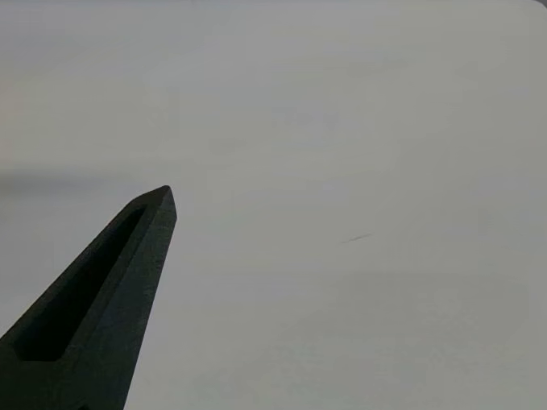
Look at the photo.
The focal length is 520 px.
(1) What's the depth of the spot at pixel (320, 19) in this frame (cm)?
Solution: Maybe 58.2 centimeters.
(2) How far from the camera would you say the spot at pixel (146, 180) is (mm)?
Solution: The spot at pixel (146, 180) sits about 391 millimeters away.
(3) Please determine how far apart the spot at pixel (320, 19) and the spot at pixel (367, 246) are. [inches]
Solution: 13.6 inches or so.
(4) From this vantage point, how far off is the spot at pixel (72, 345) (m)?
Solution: I'd estimate 0.086 meters.
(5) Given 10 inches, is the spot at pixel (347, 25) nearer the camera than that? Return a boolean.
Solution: false
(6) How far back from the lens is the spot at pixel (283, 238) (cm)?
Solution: I'd estimate 33.7 centimeters.
